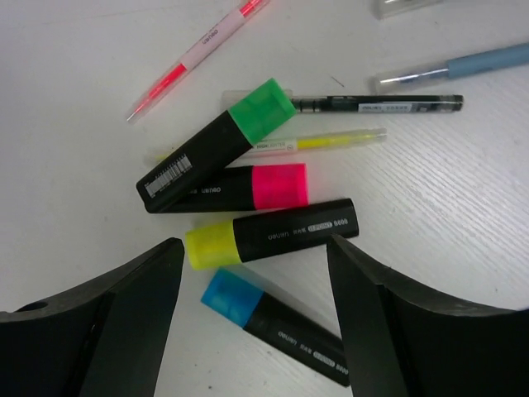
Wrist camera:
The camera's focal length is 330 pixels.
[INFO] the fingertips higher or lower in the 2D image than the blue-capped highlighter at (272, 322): higher
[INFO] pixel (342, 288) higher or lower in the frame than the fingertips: lower
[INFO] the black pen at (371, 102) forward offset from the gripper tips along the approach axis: 3 in
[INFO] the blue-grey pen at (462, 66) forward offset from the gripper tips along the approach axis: 4 in
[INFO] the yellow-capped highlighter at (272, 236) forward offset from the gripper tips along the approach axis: 1 in
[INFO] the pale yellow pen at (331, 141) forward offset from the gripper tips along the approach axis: 3 in
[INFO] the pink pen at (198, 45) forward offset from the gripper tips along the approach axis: 5 in
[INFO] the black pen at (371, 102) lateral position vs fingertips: right by 3 in
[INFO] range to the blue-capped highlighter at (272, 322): 8 in
